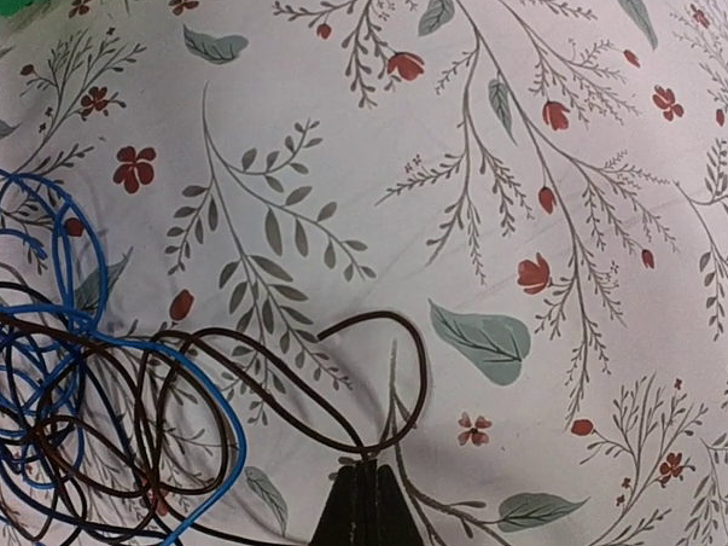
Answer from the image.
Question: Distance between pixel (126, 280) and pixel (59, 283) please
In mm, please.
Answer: 28 millimetres

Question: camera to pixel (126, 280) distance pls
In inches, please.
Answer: 4.4 inches

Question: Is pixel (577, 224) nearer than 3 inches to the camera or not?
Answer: no

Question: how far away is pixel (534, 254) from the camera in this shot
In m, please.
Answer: 0.117 metres

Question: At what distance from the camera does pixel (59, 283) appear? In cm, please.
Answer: 11.0 centimetres

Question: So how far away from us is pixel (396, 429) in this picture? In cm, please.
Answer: 11.1 centimetres

